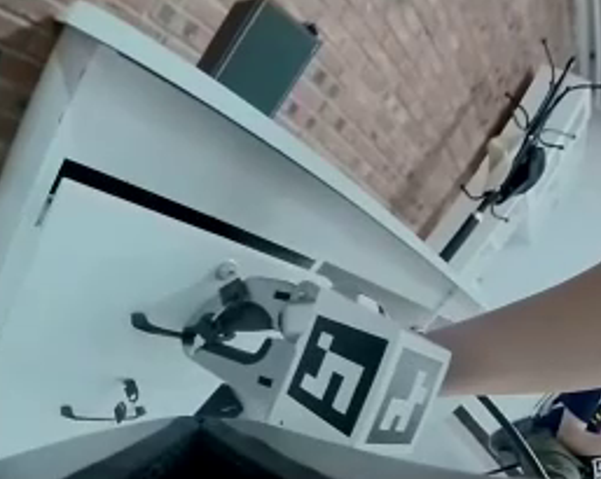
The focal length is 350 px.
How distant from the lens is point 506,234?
6.014ft

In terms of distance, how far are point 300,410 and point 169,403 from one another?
31.5 cm

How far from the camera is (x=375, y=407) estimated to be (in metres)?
0.16

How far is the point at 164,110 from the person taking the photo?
0.717ft

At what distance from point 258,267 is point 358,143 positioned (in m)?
0.97

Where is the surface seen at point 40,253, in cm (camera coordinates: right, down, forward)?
(-19.1, 1.0, 21.6)

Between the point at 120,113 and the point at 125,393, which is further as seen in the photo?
the point at 125,393

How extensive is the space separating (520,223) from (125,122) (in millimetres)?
2317

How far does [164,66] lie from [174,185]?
0.11 meters

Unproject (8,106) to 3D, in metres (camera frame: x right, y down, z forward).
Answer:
(-0.553, -0.275, 0.512)

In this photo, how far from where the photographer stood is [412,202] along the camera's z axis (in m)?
1.69

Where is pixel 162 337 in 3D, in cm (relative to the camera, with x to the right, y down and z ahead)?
(-14.1, 10.5, 34.3)

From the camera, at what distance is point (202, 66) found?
1.214 ft

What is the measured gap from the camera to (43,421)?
30.6 cm

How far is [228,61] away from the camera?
0.34 metres

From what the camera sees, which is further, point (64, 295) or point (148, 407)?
point (148, 407)

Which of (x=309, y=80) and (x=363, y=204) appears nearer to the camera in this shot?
(x=363, y=204)

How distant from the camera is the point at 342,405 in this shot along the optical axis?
173 millimetres

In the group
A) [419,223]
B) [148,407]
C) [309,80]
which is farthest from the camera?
[419,223]

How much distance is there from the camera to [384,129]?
4.184 feet

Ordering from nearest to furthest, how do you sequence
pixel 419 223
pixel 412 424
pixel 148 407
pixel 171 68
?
pixel 171 68, pixel 412 424, pixel 148 407, pixel 419 223

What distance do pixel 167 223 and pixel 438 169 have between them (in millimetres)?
1617

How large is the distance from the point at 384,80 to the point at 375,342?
1.14 m
